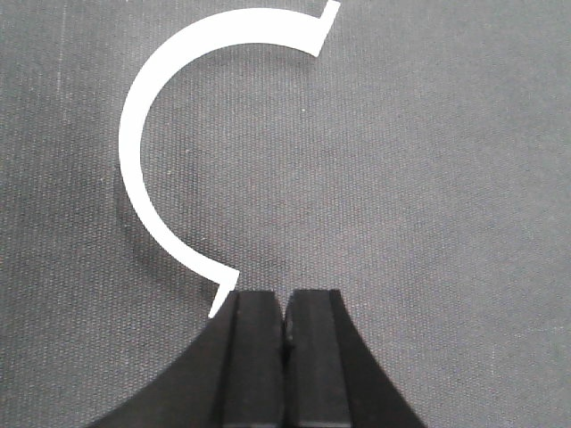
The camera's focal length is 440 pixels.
[request] How far is the spot at column 373, row 166 to the spot at column 448, row 329? Measure in cm. Reply in plain English.
[reply] The spot at column 373, row 166 and the spot at column 448, row 329 sit about 11.0 cm from each other.
[request] Quick one: the spot at column 266, row 148 or the spot at column 200, row 402, which is farther out from the camera? Reply in plain English.
[reply] Of the spot at column 200, row 402 and the spot at column 266, row 148, the one with the larger depth is the spot at column 266, row 148.
[request] Quick one: depth of the spot at column 445, row 407? Measure in cm. Reply in plain English.
[reply] From the lens, the spot at column 445, row 407 is about 25.9 cm away.
[request] Would you say the spot at column 373, row 166 sits under 50 cm away from the camera?
[reply] Yes
[request] Roughly how far is the spot at column 463, row 255 from the spot at column 266, row 148 in the actual scene? Measure in cm. Reply in plain English.
[reply] Straight-line distance, the spot at column 463, row 255 to the spot at column 266, row 148: 14.3 cm.
